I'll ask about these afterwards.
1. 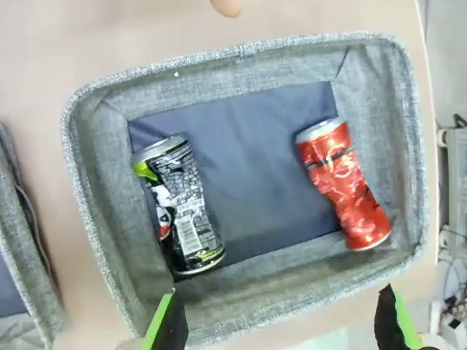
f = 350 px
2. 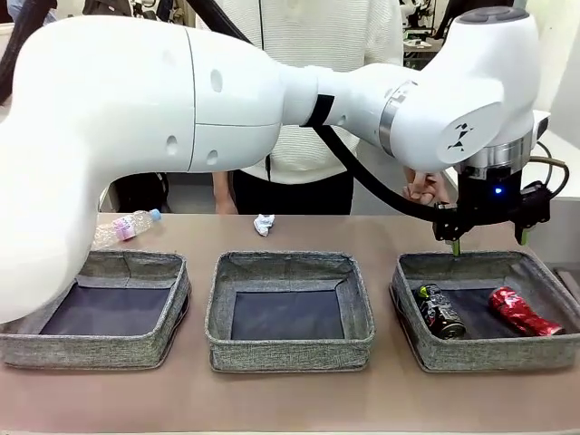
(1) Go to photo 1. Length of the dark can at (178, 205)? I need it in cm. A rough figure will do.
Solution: That's around 11cm.
